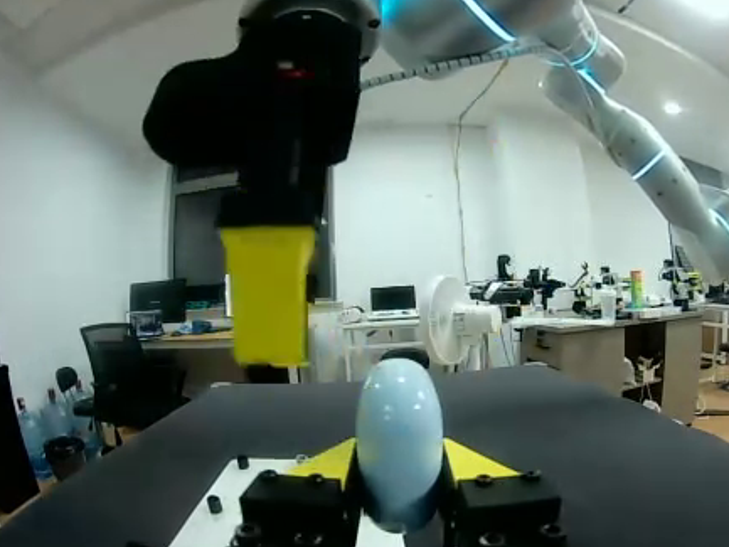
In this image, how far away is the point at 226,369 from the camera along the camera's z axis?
7.401 feet

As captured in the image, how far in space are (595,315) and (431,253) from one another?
1.482m

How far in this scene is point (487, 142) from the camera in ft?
9.304

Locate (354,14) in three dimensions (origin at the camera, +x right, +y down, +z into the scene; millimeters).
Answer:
(-10, -157, 172)

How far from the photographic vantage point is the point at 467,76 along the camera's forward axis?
2.211 meters

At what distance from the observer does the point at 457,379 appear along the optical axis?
611 millimetres

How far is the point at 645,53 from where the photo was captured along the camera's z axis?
1.466 meters

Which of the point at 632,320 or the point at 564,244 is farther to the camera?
the point at 564,244

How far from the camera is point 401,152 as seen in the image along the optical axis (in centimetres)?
287.2

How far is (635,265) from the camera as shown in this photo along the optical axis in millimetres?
2535

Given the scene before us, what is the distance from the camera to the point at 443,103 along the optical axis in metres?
2.595

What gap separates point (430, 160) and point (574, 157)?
1.304 meters

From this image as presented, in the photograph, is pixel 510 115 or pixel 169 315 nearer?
pixel 169 315

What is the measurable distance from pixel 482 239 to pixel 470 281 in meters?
0.361

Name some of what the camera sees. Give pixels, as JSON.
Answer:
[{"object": "lid", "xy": [401, 399]}]

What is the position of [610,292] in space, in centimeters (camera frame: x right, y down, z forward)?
(119.7, 6.4, 143.4)

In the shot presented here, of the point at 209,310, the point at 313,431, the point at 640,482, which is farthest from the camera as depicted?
the point at 209,310

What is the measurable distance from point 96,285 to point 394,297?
231.5cm
